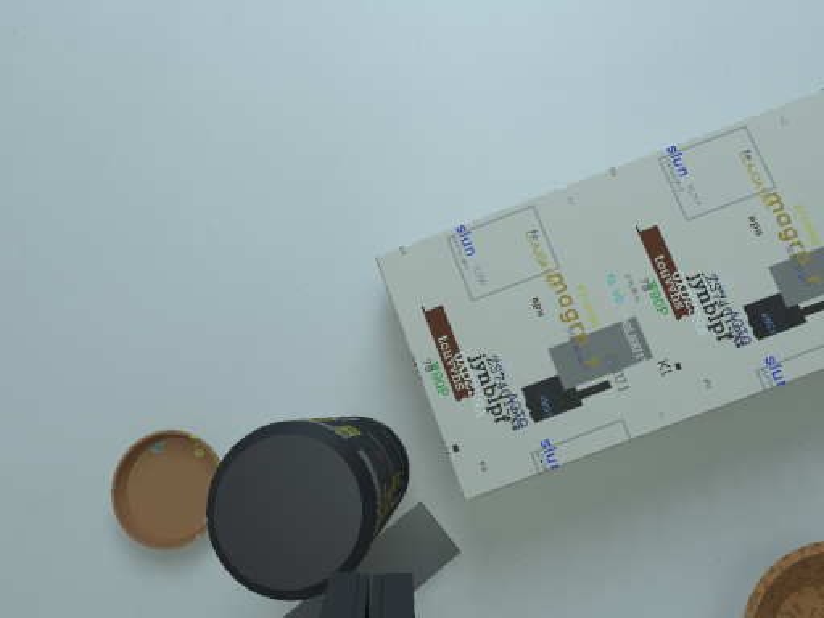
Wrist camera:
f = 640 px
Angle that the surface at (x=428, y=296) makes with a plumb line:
90 deg
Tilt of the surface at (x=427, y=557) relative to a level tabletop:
0 deg
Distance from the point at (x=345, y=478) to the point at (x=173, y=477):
17.3 centimeters
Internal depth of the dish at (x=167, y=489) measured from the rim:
0.8 centimeters
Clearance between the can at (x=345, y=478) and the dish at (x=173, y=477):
3.9 centimeters
